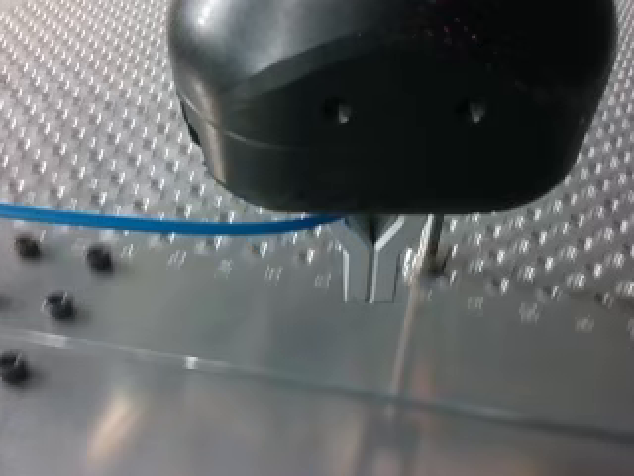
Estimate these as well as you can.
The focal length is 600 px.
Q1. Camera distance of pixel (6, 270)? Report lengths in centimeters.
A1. 23.2

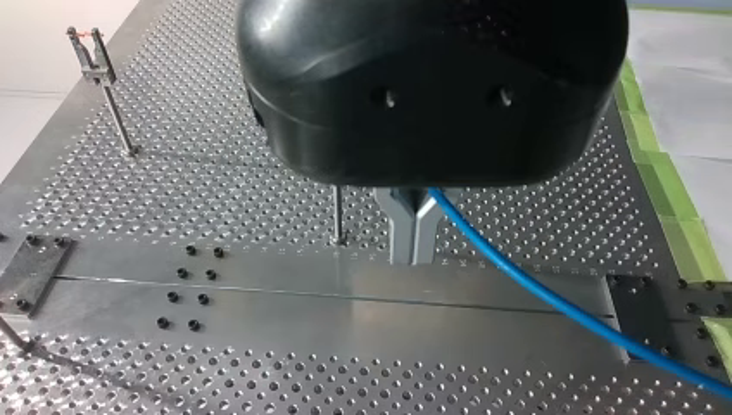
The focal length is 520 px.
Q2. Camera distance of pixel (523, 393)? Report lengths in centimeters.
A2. 47.5

